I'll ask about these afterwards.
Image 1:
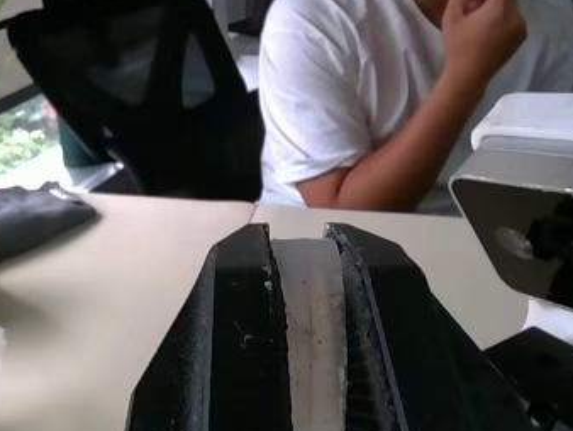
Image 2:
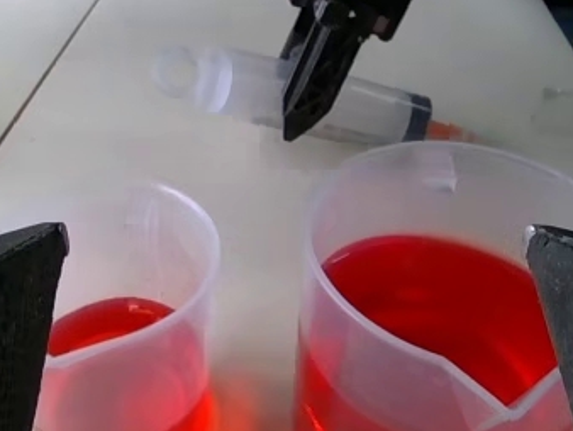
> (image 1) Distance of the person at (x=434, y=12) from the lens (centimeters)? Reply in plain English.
In camera coordinates, the person at (x=434, y=12) has a depth of 84.5 centimeters.
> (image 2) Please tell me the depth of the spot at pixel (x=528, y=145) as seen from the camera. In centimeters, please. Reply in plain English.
The z-distance from the camera to the spot at pixel (x=528, y=145) is 41.2 centimeters.
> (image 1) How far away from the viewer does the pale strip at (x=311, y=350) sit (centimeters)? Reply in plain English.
The pale strip at (x=311, y=350) is at a depth of 8.4 centimeters.
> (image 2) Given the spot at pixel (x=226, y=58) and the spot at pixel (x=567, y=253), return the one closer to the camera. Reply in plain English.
The spot at pixel (x=226, y=58) and the spot at pixel (x=567, y=253) differ in depth, and the closer of them is the spot at pixel (x=567, y=253).
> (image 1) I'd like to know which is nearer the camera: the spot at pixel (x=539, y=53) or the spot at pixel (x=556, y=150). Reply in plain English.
Between the spot at pixel (x=539, y=53) and the spot at pixel (x=556, y=150), the one more in the foreground is the spot at pixel (x=556, y=150).
